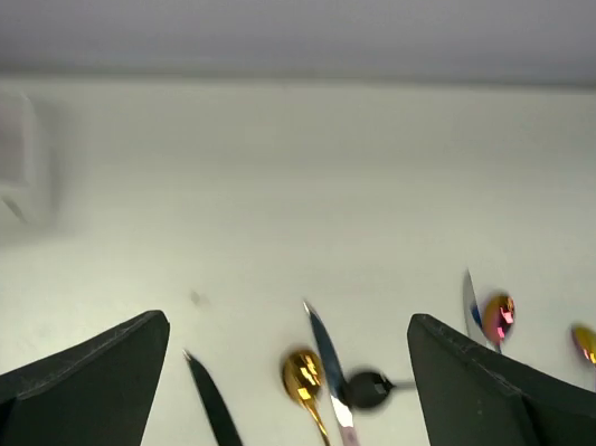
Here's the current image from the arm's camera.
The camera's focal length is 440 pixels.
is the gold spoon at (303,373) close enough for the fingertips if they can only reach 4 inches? No
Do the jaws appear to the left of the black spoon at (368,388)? Yes
